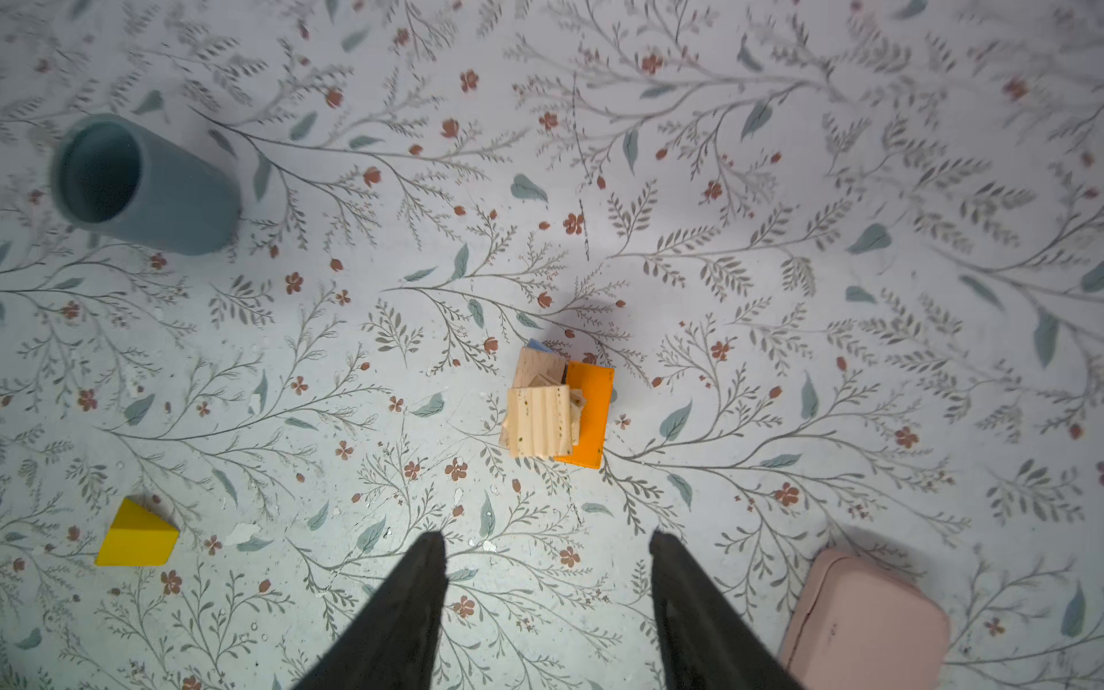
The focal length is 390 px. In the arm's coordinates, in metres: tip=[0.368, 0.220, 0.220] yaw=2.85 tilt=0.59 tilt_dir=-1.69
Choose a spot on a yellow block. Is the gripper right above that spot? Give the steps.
Yellow block: at (140, 540)
Where the gripper would land: (572, 451)
Error right in the picture ≈ -0.343 m
Error up in the picture ≈ -0.074 m
Picture right, in the arm's axes = (cos(yaw), sin(yaw)) = (cos(2.85), sin(2.85)) = (-0.958, 0.287)
Picture up, in the arm's axes = (-sin(yaw), cos(yaw)) = (-0.287, -0.958)
Move = error right × picture right + error up × picture up = -0.343 × (-0.958, 0.287) + (-0.074) × (-0.287, -0.958) = (0.350, -0.028) m
Target = tip + move = (0.368, 0.220) + (0.350, -0.028) = (0.718, 0.192) m
Length of the move = √(0.350² + (-0.028)²) = 0.351 m
Lined up (within 0.02 m)? 0.351 ≥ 0.02, so no
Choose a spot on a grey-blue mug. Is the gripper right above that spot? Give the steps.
Grey-blue mug: at (147, 171)
Where the gripper would land: (572, 451)
Error right in the picture ≈ -0.277 m
Error up in the picture ≈ 0.172 m
Picture right, in the arm's axes = (cos(yaw), sin(yaw)) = (cos(2.85), sin(2.85)) = (-0.958, 0.287)
Picture up, in the arm's axes = (-sin(yaw), cos(yaw)) = (-0.287, -0.958)
Move = error right × picture right + error up × picture up = -0.277 × (-0.958, 0.287) + 0.172 × (-0.287, -0.958) = (0.216, -0.244) m
Target = tip + move = (0.368, 0.220) + (0.216, -0.244) = (0.584, -0.024) m
Length of the move = √(0.216² + (-0.244)²) = 0.326 m
Lined up (within 0.02 m)? 0.326 ≥ 0.02, so no
